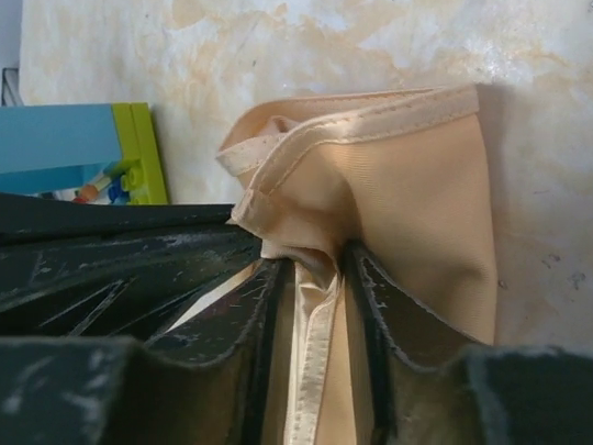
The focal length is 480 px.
[INFO] viewer distance to the cloth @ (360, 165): 11.9 centimeters
[INFO] fingertip-to-cloth lateral offset: Right by 1.1 centimeters
